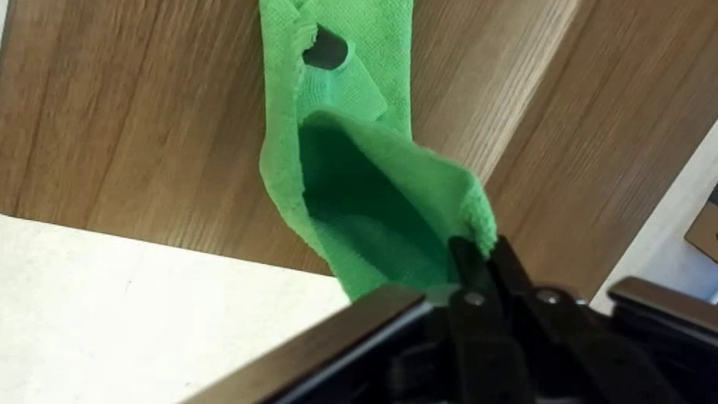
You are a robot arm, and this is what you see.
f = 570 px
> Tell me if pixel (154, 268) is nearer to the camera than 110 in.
yes
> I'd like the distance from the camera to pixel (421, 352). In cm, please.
Its depth is about 11.6 cm.
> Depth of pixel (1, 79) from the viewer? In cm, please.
Around 29.8 cm.
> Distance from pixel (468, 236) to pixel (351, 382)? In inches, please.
~2.9 in
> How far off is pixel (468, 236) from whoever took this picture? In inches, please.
Its depth is about 6.5 in.
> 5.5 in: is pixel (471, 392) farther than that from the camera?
no
